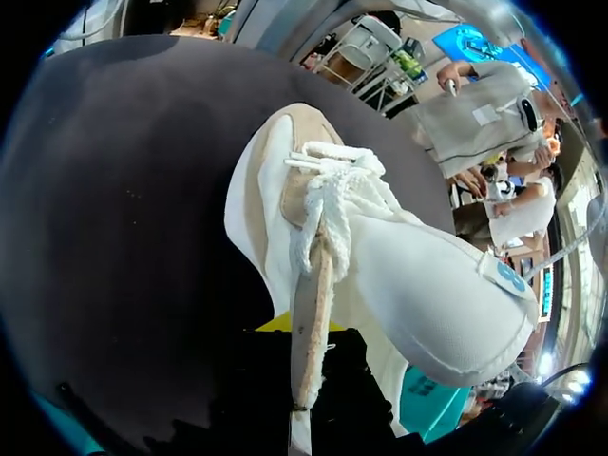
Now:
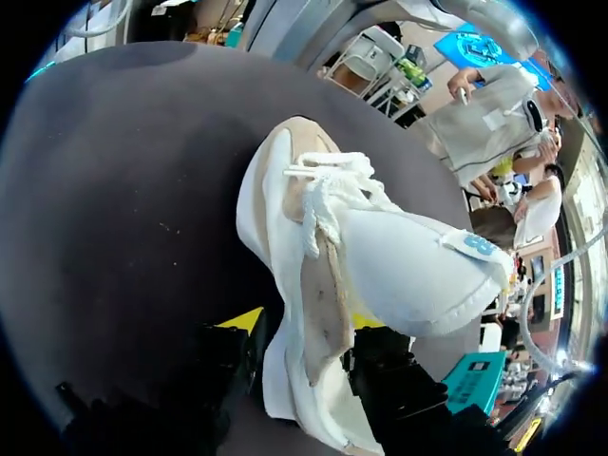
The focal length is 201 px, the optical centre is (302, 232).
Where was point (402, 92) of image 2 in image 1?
[397, 83]
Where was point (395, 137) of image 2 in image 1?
[368, 121]
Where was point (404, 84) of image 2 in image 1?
[398, 75]
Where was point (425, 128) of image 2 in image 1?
[410, 118]
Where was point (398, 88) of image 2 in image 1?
[393, 79]
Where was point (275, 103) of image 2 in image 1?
[239, 89]
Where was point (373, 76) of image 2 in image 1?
[368, 66]
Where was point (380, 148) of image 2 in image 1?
[346, 131]
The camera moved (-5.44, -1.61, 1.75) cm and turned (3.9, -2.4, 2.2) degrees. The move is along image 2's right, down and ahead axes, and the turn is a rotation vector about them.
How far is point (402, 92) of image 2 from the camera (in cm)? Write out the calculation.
Match in image 1: (397, 83)
Lens distortion: too large to triangulate
Estimated depth ≈ 143.3 cm
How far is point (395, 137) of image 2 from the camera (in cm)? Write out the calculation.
Match in image 1: (368, 121)
Lens distortion: too large to triangulate
Estimated depth ≈ 39.4 cm
